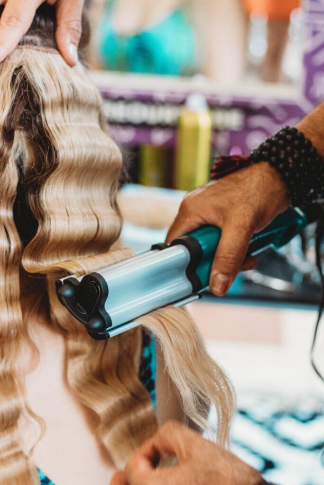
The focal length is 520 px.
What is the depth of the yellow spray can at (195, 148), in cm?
202.1
